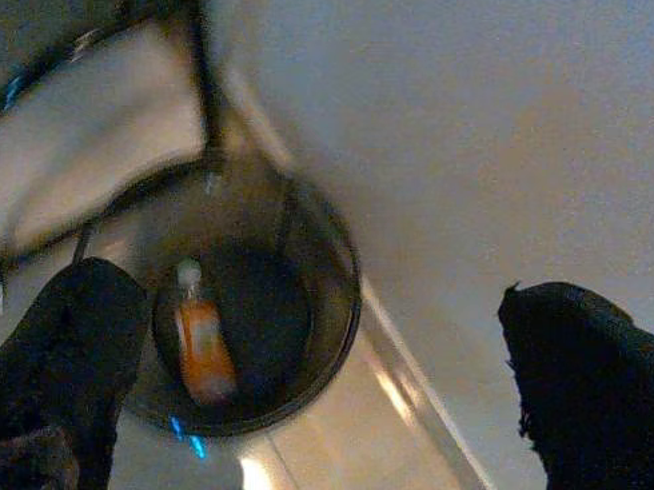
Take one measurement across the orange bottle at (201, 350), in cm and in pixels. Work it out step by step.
Real span ≈ 16.9 cm
Edges: (177, 268), (217, 404)
Span in the image = √((217 - 177)² + (404 - 268)²) = 142 px
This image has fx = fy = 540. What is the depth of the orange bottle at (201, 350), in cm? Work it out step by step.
Depth = focal length · real span / span in the image = 540 · 16.9 / 142 = 64.3 cm
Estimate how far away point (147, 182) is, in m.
0.679
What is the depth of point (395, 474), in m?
0.683
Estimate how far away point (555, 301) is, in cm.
8.8
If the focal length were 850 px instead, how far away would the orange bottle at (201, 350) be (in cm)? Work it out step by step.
Depth = focal length · real span / span in the image = 850 · 16.9 / 142 = 101.2 cm
